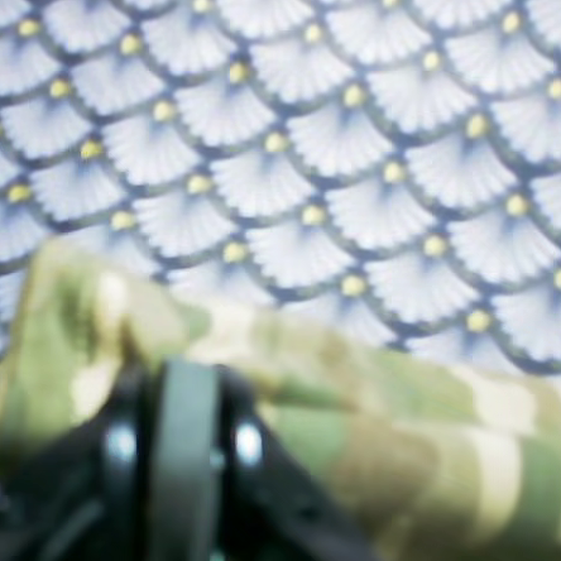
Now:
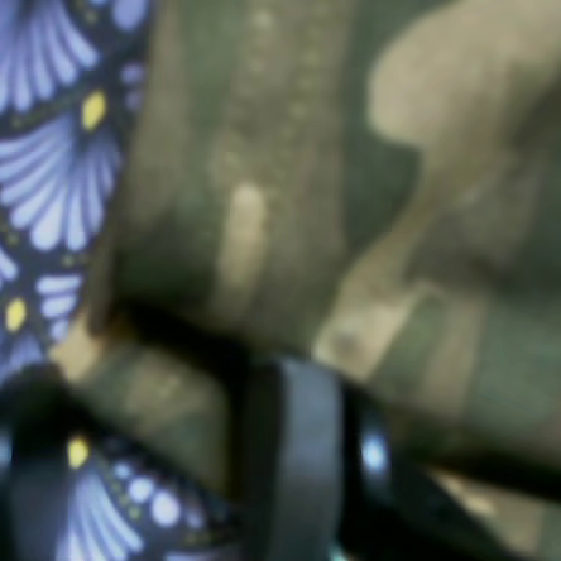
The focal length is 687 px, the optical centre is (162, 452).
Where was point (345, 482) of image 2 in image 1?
on the gripper
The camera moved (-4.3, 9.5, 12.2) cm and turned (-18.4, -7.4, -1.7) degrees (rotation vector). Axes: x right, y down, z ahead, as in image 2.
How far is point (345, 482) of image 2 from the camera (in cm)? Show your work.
Same point in image 1: it moves with the camera, so can't triangulate
Estimated depth ≈ 8.7 cm
